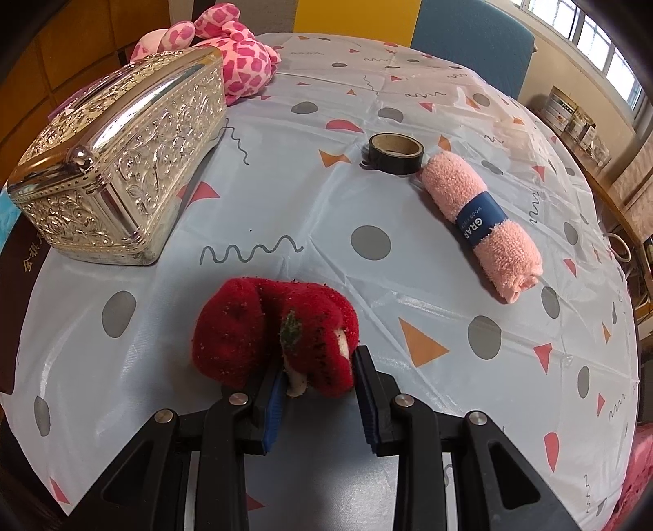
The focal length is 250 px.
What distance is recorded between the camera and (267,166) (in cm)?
18.2

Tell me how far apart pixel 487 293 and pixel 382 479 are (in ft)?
0.451

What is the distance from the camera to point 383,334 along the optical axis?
13.2 cm

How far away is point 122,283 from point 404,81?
45.8 centimetres

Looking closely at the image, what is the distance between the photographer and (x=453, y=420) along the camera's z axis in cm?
6.7

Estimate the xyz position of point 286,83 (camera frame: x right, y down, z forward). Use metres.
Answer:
(-0.050, -0.290, 0.272)

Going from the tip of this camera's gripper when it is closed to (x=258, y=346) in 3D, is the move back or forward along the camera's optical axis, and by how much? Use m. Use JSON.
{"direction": "back", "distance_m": 0.032}

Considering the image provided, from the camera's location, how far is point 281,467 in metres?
0.095

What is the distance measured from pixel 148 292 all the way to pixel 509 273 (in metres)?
0.228

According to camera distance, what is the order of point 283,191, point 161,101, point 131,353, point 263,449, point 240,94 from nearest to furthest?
point 263,449 → point 161,101 → point 131,353 → point 283,191 → point 240,94

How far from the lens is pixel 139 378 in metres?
0.104

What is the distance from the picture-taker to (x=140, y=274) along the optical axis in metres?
0.131

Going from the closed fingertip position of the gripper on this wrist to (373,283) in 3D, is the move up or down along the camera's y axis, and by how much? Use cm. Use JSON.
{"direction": "up", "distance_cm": 3.7}

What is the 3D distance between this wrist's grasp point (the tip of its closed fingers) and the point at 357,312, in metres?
0.029

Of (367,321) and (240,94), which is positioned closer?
(367,321)

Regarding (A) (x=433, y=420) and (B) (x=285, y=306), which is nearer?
(A) (x=433, y=420)

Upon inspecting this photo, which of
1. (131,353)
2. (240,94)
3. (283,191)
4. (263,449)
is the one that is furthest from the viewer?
(240,94)

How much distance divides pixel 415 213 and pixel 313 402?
0.482 feet

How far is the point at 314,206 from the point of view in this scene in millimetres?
166

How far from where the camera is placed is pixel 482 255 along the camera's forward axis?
0.147m

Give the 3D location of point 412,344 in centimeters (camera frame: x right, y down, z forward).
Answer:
(5.1, 3.3, 13.0)

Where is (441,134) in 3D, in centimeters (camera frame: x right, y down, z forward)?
(13.4, -16.7, 21.8)

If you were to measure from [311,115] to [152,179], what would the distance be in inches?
7.42

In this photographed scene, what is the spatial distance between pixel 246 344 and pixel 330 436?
0.199ft

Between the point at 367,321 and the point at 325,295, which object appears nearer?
the point at 325,295

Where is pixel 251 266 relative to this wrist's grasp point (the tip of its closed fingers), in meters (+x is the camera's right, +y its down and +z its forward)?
(-0.042, -0.047, 0.013)

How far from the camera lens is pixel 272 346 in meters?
0.100
